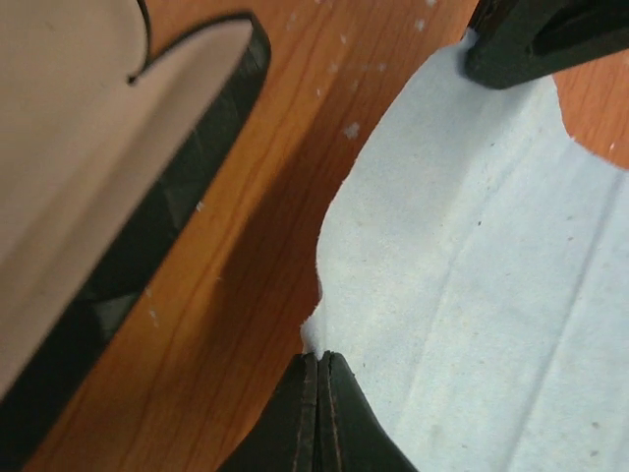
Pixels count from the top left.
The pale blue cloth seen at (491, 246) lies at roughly 0.123 m from the camera.
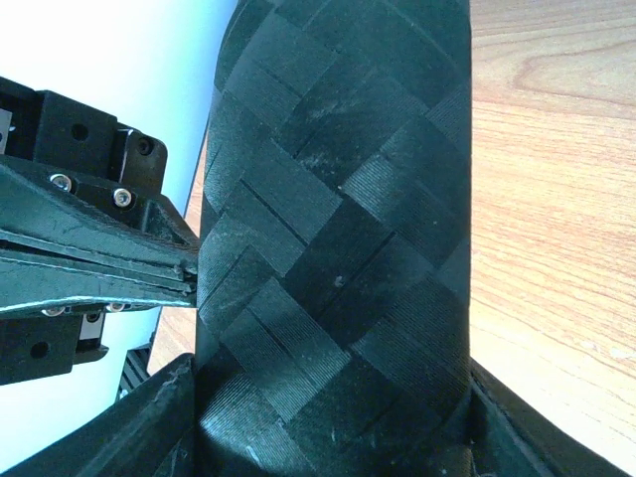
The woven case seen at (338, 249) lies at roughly 0.071 m from the camera.
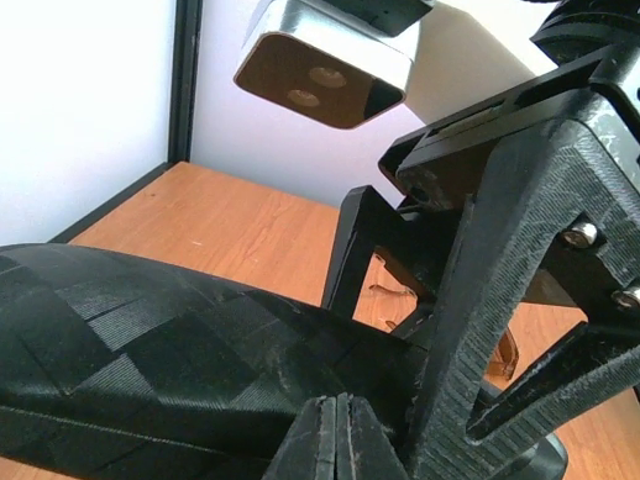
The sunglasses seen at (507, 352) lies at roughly 0.535 m from the camera.
